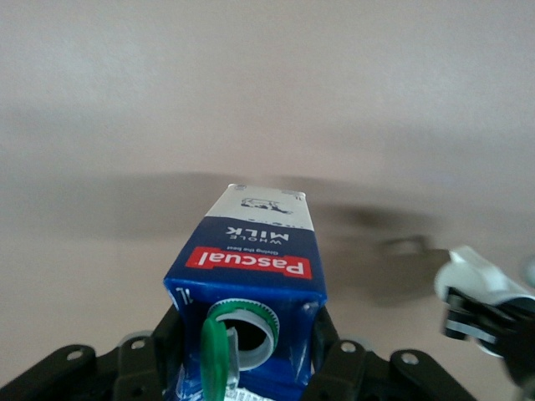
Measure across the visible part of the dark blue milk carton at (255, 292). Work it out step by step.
True span ≈ 6.6 cm
Endpoints: (169, 292), (325, 292)
Apparent span = 325 − 169 = 156 px
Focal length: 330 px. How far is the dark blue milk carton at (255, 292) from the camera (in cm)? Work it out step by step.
Depth = focal length × true span / apparent span = 330 × 6.6 / 156 = 14.0 cm
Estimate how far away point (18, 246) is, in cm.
44.6
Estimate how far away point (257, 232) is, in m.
0.19
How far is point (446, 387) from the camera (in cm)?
9.3
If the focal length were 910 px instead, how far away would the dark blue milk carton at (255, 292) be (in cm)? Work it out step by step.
Depth = focal length × true span / apparent span = 910 × 6.6 / 156 = 38.5 cm
